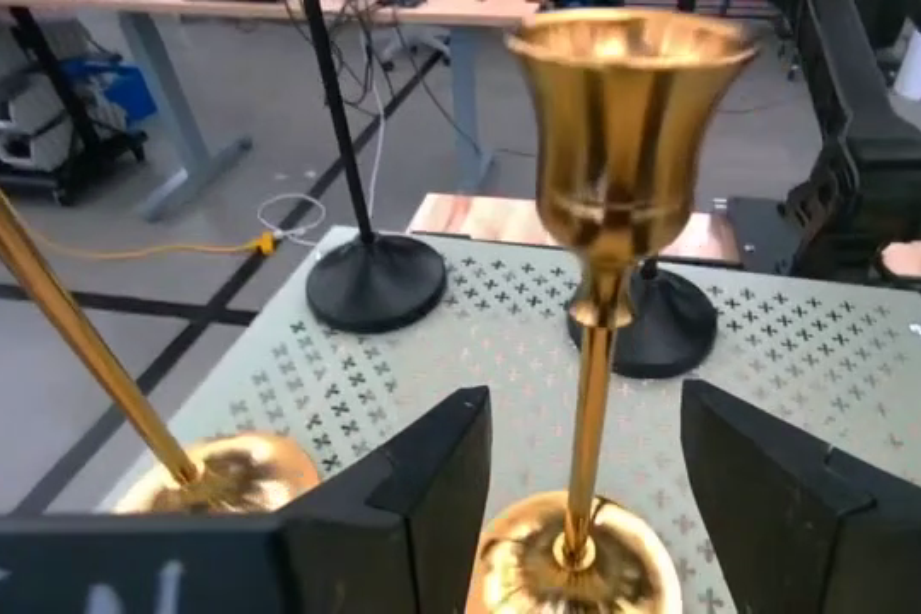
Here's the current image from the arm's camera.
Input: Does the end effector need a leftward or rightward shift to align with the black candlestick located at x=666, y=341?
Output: right
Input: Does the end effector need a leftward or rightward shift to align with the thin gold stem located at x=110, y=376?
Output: left
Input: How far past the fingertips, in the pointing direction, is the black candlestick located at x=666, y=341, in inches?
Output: 5 inches
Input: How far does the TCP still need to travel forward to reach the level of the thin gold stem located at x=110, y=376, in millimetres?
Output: 25 millimetres
